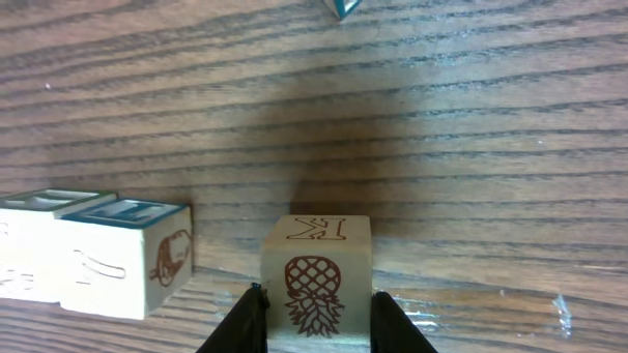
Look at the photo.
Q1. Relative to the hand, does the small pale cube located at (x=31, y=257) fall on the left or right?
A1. Left, as far as I can tell.

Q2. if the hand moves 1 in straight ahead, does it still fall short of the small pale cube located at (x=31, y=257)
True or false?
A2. False

